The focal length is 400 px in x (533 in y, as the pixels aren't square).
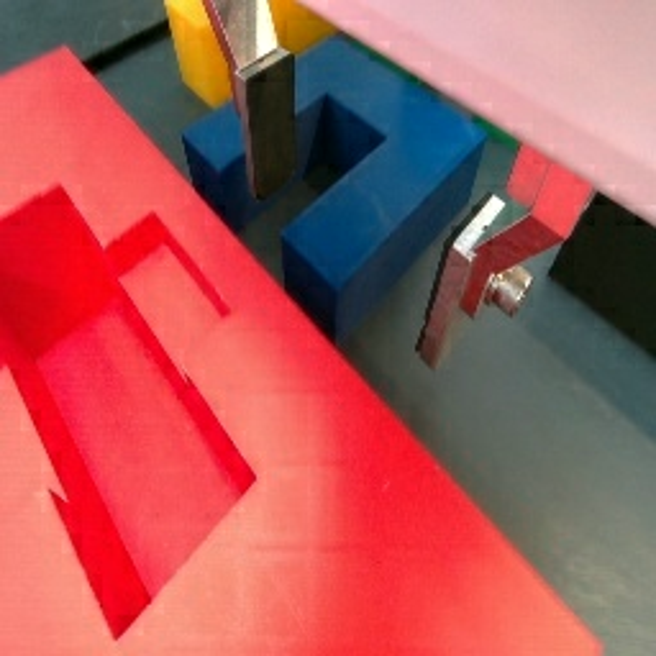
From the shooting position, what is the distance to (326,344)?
10.2 centimetres

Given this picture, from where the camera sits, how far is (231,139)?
17.9 cm

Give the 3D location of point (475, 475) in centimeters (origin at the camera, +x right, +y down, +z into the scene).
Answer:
(5.5, 3.8, 14.1)

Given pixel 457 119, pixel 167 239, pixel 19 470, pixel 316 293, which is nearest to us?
pixel 19 470

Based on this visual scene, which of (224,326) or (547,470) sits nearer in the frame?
(224,326)

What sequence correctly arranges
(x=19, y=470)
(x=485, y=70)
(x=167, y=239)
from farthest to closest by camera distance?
(x=167, y=239) > (x=19, y=470) > (x=485, y=70)

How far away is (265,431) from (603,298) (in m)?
0.154

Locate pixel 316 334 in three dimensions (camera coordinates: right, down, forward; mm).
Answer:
(-1, 1, 103)

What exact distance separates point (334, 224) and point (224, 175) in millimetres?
54

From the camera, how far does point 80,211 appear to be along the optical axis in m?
0.124

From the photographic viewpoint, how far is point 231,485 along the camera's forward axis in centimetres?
13.0

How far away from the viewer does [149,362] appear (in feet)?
0.499

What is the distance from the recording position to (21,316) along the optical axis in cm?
14.1

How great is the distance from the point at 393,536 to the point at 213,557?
3.6 cm

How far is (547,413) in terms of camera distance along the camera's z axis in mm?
152

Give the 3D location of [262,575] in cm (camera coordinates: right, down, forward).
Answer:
(-1.1, 3.6, 7.8)

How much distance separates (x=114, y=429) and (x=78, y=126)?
0.271ft

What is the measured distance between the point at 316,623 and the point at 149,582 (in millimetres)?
67

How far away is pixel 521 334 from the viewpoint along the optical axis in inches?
6.62

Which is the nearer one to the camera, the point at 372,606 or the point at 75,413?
the point at 372,606

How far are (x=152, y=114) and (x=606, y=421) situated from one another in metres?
0.260

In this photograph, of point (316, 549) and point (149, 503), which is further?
point (149, 503)

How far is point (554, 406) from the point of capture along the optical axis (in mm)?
153
